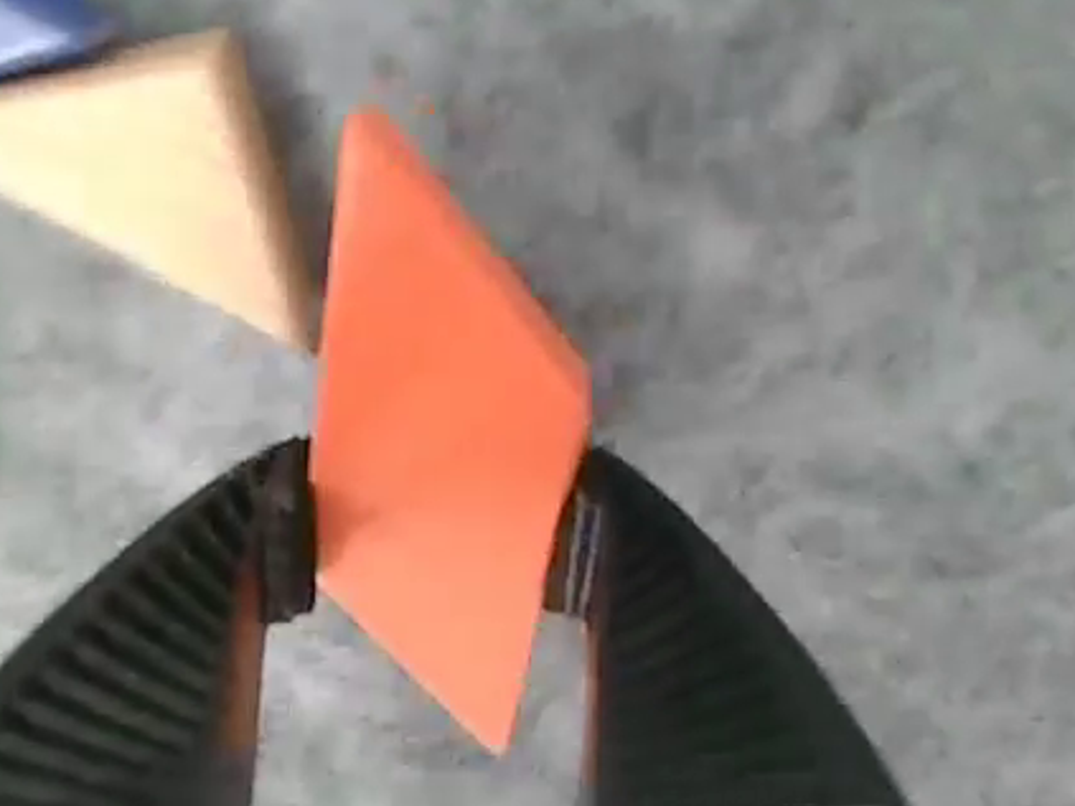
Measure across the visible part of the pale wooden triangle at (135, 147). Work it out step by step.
True span ≈ 2.4 cm
Edges: (88, 241), (195, 33)
Span in pixels = sqrt((195 - 88)^2 + (241 - 33)^2) = 234 px
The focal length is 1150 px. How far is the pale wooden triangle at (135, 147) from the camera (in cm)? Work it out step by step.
Distance from the camera = focal length * true span / span in pixels = 1150 * 2.4 / 234 = 11.8 cm
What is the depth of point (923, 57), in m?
0.112
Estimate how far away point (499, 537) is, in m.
0.115
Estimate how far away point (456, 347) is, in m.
0.105
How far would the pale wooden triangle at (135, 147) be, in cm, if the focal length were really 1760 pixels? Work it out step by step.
Distance from the camera = focal length * true span / span in pixels = 1760 * 2.4 / 234 = 18.1 cm
